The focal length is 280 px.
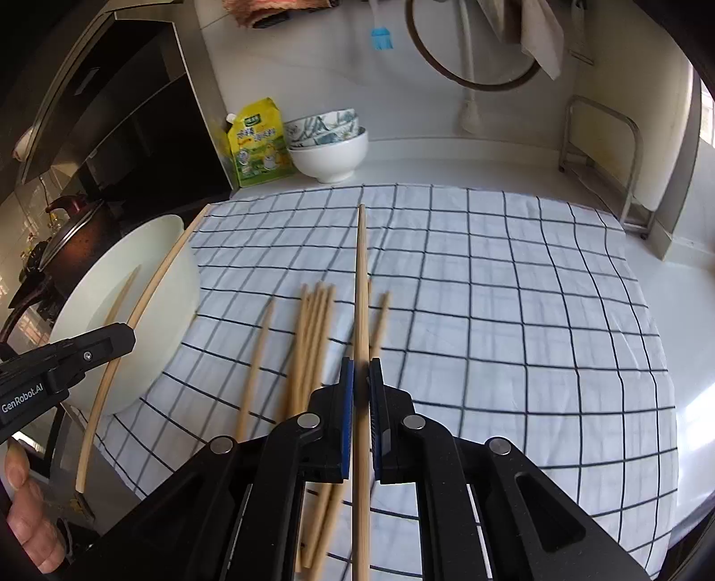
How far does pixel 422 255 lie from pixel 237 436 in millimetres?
237

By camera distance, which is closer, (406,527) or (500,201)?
(406,527)

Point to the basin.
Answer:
[179,233]

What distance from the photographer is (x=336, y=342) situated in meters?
0.221

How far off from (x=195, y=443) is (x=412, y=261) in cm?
26.1

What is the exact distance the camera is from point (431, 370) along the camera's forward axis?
191 mm

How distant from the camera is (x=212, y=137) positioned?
0.404 m

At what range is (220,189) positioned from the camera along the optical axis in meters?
0.493

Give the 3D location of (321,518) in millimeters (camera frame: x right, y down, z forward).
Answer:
(-24, 132, 131)

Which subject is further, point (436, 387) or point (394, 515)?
point (436, 387)

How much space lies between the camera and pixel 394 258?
275 mm

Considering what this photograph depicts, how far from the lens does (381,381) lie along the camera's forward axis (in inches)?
4.01

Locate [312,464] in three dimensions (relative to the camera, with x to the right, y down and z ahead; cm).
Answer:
(-1.3, 4.4, 6.6)

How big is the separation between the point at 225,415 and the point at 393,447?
0.565ft

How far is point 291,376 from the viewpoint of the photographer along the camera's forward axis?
0.200 m

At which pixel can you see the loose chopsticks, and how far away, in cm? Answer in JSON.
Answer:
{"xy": [313, 331], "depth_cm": 22.5}

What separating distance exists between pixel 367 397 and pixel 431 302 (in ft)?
0.464

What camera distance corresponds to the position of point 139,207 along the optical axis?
544 mm

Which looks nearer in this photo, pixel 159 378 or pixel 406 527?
pixel 406 527
